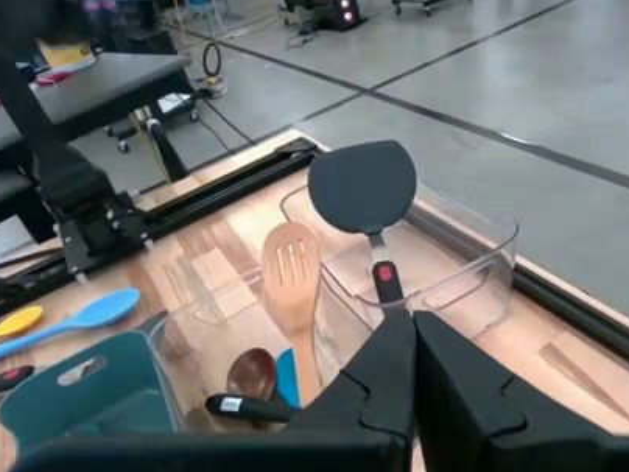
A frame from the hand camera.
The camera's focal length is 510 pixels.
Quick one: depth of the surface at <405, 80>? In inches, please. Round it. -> 139
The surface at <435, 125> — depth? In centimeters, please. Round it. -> 287
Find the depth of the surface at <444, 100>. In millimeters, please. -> 3107
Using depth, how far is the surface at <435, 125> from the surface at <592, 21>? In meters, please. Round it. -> 1.82
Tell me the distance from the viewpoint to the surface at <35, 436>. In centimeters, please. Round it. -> 50
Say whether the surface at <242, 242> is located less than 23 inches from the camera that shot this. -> no
